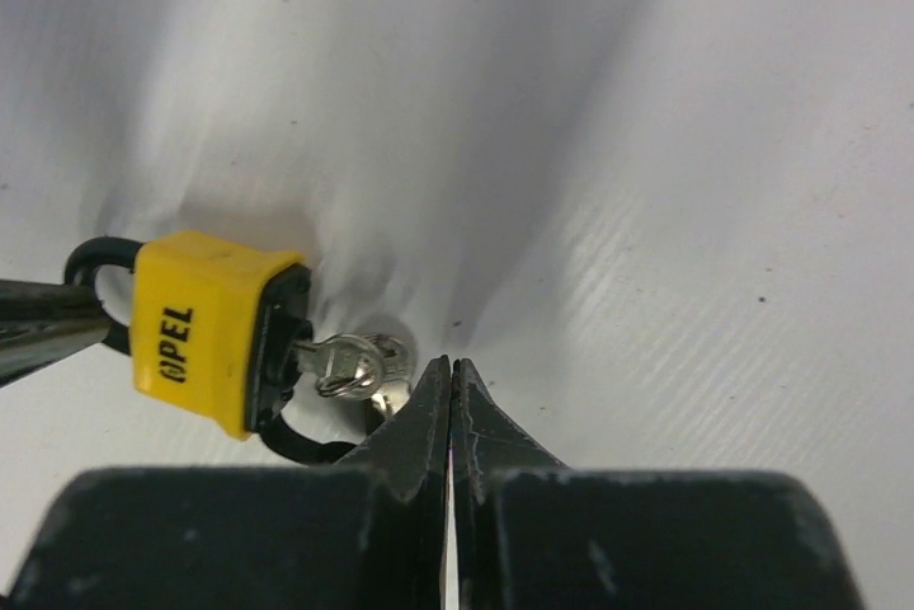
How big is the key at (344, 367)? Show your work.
Actual span: about 2.3 cm
Edge pixels: (298, 367), (385, 367)
Apparent span = 385 - 298 = 87 px
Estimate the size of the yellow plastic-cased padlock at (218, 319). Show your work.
Actual span: about 4.3 cm
Edge pixels: (199, 414), (234, 243)
Apparent span = sqrt((234 - 199)^2 + (414 - 243)^2) = 175 px
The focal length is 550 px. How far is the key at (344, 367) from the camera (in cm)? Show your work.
Distance from the camera = focal length * actual span / apparent span = 550 * 2.3 / 87 = 14.5 cm
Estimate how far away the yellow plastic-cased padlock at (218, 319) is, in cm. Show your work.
Distance from the camera = focal length * actual span / apparent span = 550 * 4.3 / 175 = 13.5 cm
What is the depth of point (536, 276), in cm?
15.1
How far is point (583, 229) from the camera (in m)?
0.147
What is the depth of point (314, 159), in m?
0.146
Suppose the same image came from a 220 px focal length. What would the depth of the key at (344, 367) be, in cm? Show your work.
Distance from the camera = focal length * actual span / apparent span = 220 * 2.3 / 87 = 5.8 cm
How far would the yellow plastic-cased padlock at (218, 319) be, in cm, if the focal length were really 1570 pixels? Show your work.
Distance from the camera = focal length * actual span / apparent span = 1570 * 4.3 / 175 = 38.6 cm
